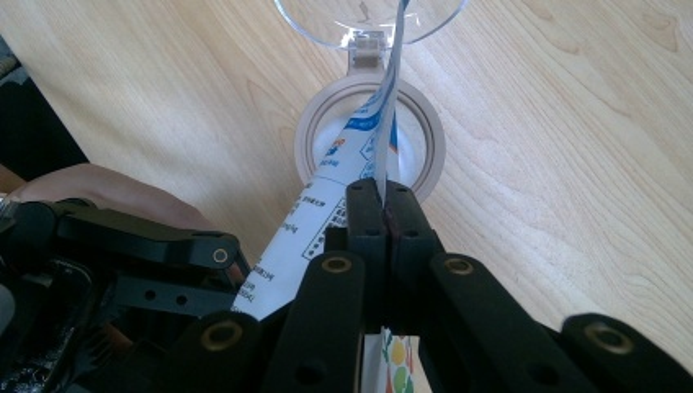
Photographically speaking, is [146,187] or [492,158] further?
[492,158]

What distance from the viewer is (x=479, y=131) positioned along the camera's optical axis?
0.906 ft

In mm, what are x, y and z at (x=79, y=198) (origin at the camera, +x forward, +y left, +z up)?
(134, 102, -1)

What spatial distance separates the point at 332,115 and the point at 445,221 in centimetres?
13.4

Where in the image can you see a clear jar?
(425,136)

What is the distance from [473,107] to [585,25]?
0.11m

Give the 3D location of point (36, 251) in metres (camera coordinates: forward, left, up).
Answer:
(0.110, 0.097, -0.017)

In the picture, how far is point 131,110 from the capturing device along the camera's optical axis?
0.920 ft

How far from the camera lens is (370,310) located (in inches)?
3.21

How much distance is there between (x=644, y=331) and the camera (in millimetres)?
268

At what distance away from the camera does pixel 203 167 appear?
27.7 centimetres

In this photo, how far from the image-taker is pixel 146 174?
27.8 cm

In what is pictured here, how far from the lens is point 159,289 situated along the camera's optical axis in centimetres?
12.0

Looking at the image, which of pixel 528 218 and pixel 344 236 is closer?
pixel 344 236

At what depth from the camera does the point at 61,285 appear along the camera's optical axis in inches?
4.38

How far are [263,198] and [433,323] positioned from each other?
0.725 ft

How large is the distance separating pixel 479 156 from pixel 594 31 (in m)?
0.14

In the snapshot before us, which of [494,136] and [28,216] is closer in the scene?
[28,216]
